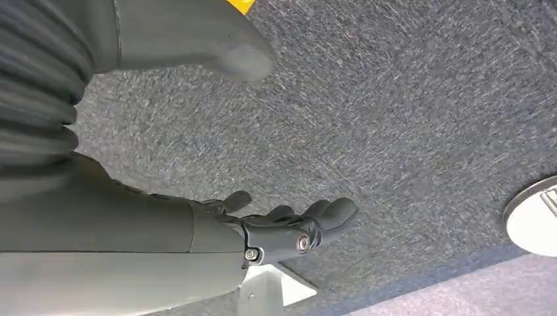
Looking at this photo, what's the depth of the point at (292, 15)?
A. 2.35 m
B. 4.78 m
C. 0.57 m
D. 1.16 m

C

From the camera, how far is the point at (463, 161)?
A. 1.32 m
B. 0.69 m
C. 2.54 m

B

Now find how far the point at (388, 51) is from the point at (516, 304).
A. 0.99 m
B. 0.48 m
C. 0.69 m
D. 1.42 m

A

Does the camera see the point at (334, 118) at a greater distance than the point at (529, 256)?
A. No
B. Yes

A

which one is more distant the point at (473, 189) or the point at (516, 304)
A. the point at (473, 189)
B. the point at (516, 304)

B

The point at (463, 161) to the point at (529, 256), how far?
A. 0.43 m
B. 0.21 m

A

